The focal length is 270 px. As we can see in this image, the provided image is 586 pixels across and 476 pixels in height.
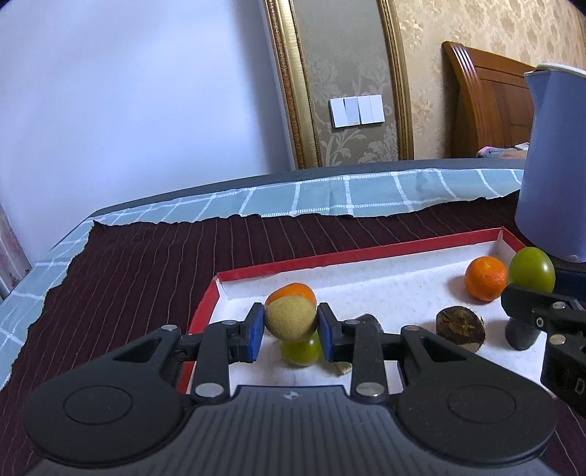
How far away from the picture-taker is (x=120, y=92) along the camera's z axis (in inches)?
26.31

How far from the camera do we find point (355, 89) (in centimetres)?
71.7

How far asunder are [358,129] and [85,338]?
84.2cm

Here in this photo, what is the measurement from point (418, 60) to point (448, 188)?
2.169 feet

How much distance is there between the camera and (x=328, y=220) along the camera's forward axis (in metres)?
0.372

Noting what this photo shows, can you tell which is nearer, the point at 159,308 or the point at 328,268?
the point at 328,268

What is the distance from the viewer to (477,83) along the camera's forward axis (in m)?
0.696

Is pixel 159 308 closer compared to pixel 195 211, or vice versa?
pixel 159 308

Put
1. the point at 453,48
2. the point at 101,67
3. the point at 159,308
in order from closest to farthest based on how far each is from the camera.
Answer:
the point at 159,308, the point at 101,67, the point at 453,48

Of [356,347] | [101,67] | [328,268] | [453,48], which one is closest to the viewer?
[356,347]

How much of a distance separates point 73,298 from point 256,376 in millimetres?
336

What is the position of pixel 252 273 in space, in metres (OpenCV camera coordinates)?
(-0.035, 0.028, 0.254)

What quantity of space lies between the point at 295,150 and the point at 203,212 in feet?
1.296

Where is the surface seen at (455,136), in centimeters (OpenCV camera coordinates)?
(64.3, -41.5, 87.0)

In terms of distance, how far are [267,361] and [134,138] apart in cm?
86.3

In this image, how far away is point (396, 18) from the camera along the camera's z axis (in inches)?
23.61

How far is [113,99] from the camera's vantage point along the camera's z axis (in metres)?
0.673

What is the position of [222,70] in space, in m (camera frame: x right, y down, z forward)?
(-0.209, -0.531, 0.705)

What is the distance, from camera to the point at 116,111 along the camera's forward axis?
0.696 m

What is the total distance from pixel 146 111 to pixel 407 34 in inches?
36.07

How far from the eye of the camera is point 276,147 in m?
0.856

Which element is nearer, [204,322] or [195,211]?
[204,322]

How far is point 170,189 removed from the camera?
0.860 m
